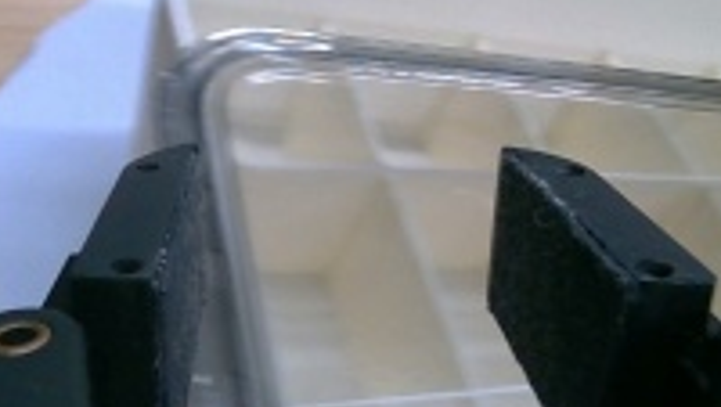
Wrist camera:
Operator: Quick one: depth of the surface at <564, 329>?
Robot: 3.5 in
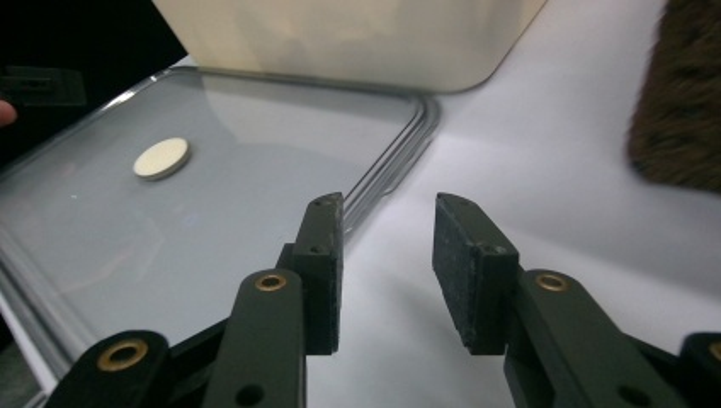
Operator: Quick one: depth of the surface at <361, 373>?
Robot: 4.5 in
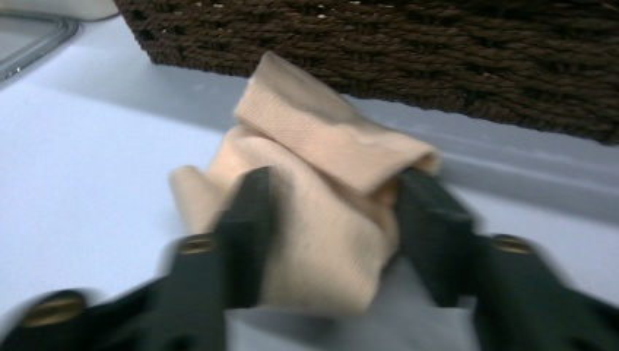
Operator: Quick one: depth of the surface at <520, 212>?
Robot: 4.2 in
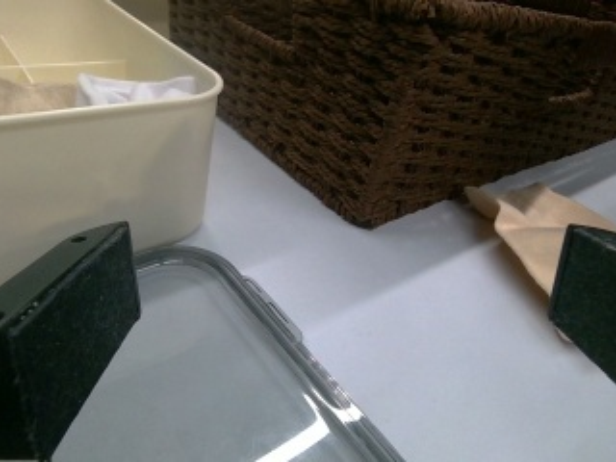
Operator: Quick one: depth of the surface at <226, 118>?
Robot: 12.6 in
